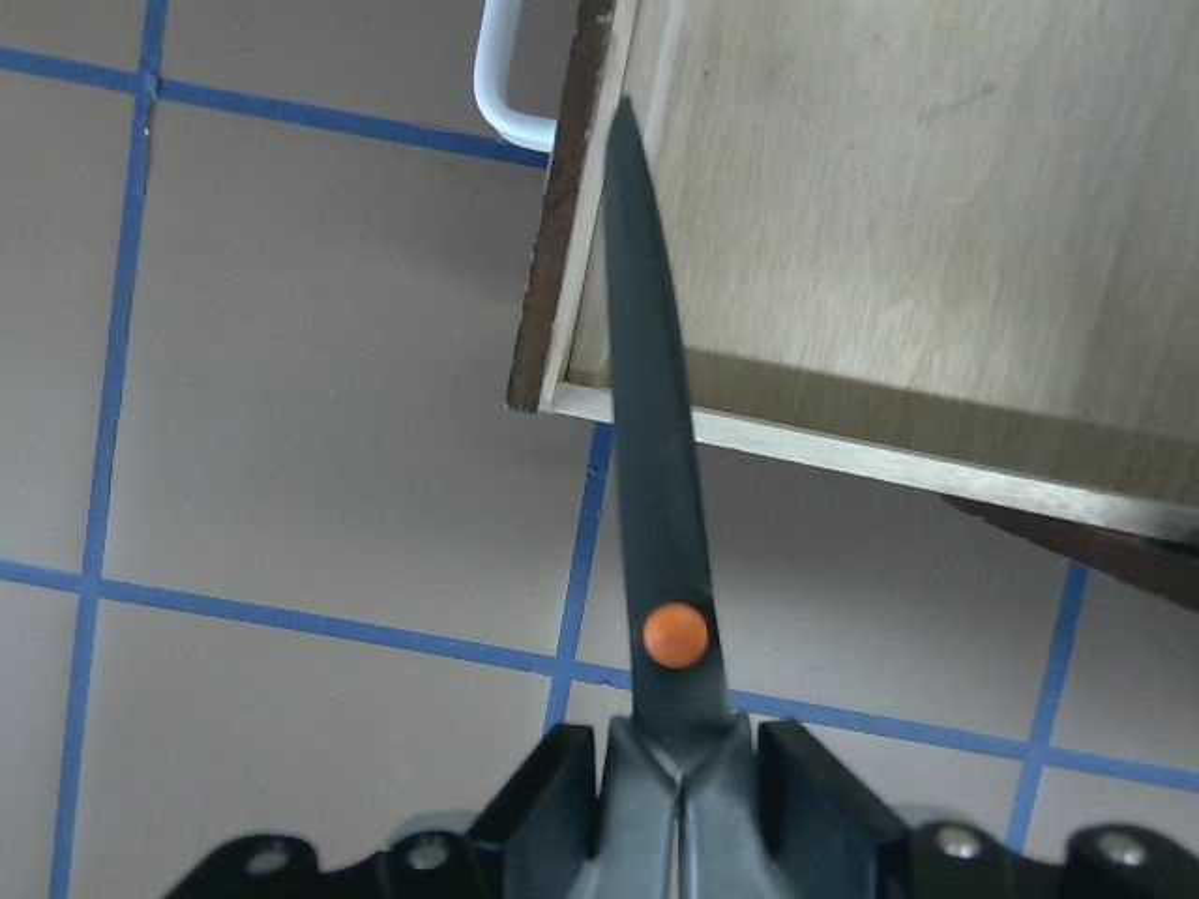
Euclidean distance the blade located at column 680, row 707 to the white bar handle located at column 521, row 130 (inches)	8
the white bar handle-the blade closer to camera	blade
